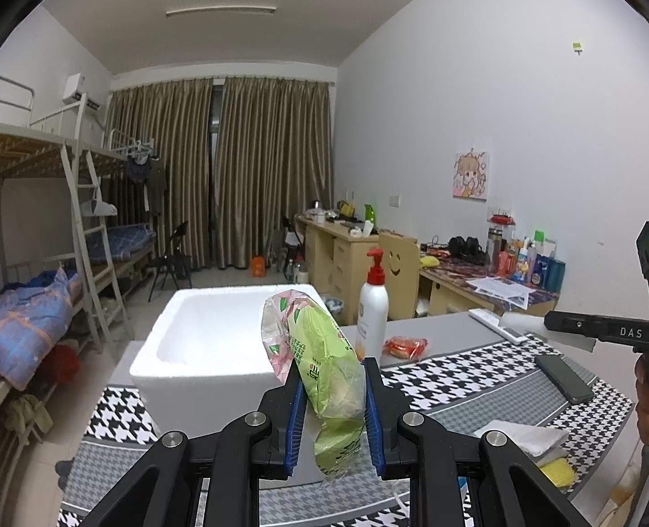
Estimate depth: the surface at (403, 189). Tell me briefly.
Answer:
About 2.25 meters from the camera.
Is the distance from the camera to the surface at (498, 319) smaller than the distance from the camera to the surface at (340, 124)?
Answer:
yes
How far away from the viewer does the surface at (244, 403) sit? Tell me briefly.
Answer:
0.17 meters or so.
